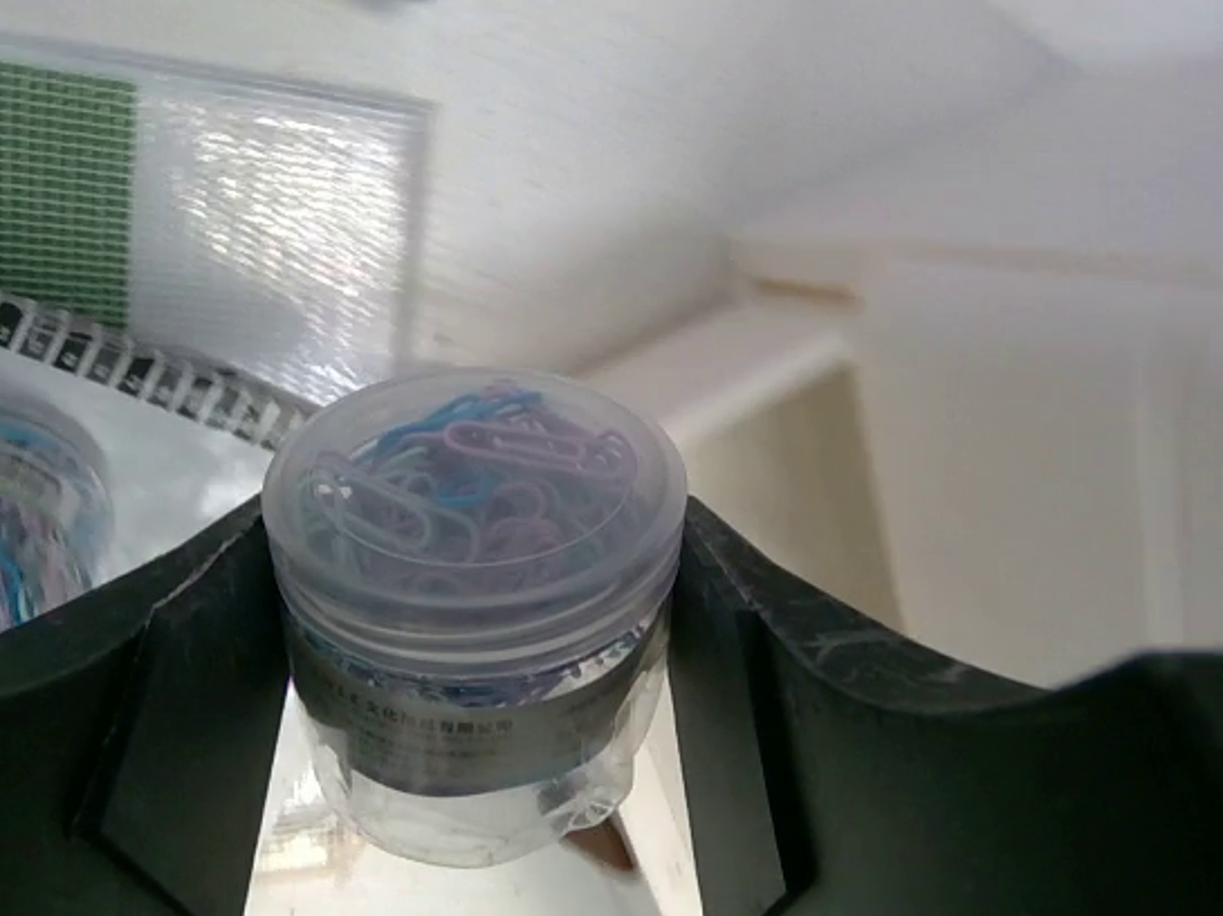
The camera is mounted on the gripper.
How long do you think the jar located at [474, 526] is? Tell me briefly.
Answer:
That's around 0.074 meters.
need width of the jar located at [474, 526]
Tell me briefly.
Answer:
0.053 meters
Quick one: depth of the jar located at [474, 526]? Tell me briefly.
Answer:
About 0.117 meters from the camera.
